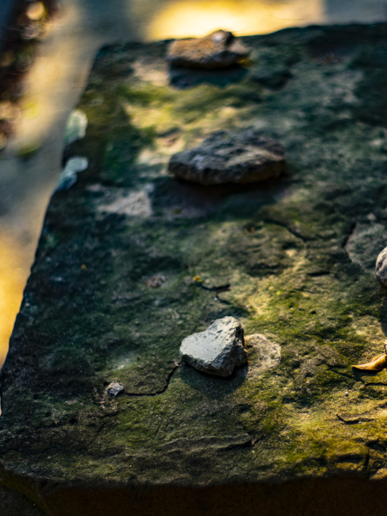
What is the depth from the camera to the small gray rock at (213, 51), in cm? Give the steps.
Edge pixels: (168, 61), (244, 43)
Physical size across the view ≈ 5.1 cm
Size in pixels = sqrt((244 - 168)^2 + (61 - 43)^2) = 78 px
Focal length ≈ 1700 px
Distance = focal length * physical size / size in pixels = 1700 * 5.1 / 78 = 111.2 cm
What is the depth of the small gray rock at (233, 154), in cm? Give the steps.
Edge pixels: (169, 159), (284, 156)
Physical size across the view ≈ 6.9 cm
Size in pixels = sqrt((284 - 169)^2 + (159 - 156)^2) = 115 px
Distance = focal length * physical size / size in pixels = 1700 * 6.9 / 115 = 102.0 cm
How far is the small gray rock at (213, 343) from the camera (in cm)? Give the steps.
Edge pixels: (179, 353), (246, 353)
Physical size across the view ≈ 3.7 cm
Size in pixels = 246 - 179 = 67 px
Distance = focal length * physical size / size in pixels = 1700 * 3.7 / 67 = 93.9 cm
